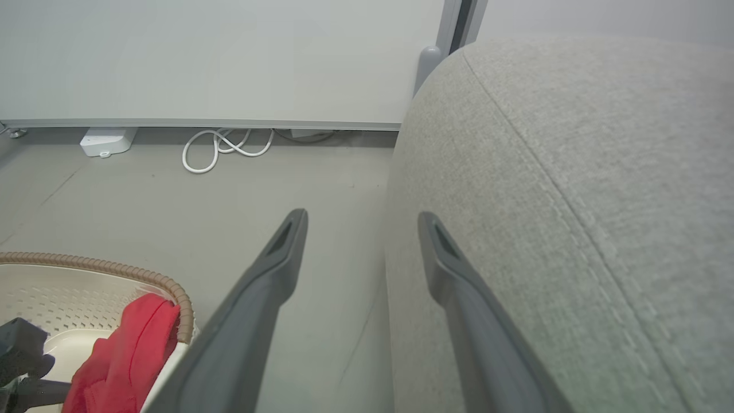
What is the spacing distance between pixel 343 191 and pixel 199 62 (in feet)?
1.20

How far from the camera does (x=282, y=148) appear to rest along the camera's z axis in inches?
26.77

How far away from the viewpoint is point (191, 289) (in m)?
0.43

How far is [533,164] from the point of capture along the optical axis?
4.88 inches

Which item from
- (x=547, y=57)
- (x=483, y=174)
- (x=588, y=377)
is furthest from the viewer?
(x=547, y=57)

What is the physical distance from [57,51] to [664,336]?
836 mm

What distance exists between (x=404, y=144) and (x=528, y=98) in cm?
12.5

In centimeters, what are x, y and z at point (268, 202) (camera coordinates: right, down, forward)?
(-19.0, -0.5, 55.6)

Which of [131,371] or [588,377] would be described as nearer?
[588,377]

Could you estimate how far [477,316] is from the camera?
0.07m

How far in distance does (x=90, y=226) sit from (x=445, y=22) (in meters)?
0.74

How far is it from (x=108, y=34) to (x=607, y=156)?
721 millimetres

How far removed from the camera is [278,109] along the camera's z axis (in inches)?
23.48

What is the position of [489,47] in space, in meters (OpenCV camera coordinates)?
(0.100, -0.126, 0.222)

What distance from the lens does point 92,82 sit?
0.53 m

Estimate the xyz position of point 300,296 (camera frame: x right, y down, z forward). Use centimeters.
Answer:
(-9.8, 14.0, 42.8)

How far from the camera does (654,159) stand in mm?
101

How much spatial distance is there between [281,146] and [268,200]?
0.592 ft

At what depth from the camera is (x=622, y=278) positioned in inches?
3.21

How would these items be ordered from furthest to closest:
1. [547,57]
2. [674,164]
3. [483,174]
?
1. [547,57]
2. [483,174]
3. [674,164]

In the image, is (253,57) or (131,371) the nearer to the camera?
(131,371)

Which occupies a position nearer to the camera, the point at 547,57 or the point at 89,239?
the point at 547,57

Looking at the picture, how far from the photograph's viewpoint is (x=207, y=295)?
1.379 ft
